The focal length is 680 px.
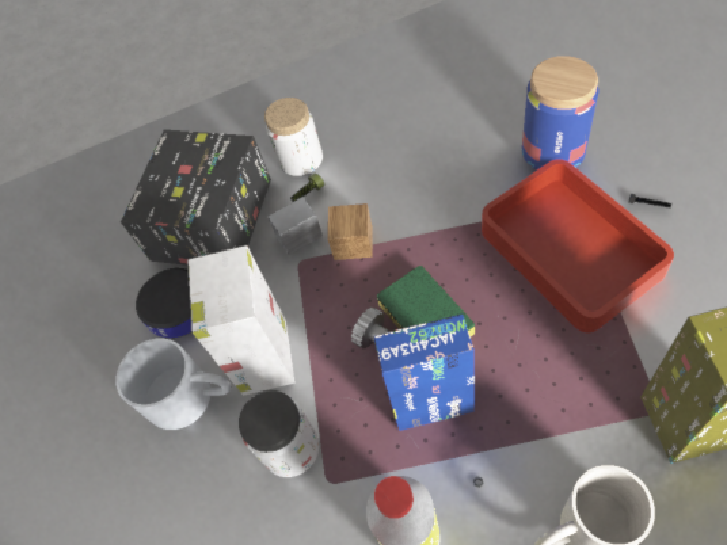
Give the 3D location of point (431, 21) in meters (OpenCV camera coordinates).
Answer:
(0.112, -0.410, 1.087)

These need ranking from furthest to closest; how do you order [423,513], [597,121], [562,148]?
[597,121] → [562,148] → [423,513]

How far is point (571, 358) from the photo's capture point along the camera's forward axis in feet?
2.50

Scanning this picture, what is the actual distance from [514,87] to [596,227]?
0.27 metres

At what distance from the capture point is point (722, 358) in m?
0.54

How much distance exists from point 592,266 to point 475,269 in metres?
0.14

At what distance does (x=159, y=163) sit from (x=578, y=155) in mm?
543

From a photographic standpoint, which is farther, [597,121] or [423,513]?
[597,121]

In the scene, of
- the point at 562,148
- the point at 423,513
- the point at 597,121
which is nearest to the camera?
the point at 423,513

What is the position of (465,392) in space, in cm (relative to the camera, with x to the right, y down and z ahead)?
(10.5, 12.3, 69.1)

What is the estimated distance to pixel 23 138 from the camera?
2445 millimetres

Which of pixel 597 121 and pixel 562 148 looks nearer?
pixel 562 148

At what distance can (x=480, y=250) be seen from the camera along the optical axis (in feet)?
2.80

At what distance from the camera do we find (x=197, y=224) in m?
0.82

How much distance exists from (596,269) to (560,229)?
6.9 centimetres

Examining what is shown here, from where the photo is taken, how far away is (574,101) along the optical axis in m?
0.78

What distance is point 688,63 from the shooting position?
96.7 cm

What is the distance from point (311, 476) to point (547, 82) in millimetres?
532

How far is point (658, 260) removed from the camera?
798 mm

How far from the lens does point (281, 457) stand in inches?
26.58

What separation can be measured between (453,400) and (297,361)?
8.03 inches

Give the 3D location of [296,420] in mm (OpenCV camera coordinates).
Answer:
(-65, 144, 664)

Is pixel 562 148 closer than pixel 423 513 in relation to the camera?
No
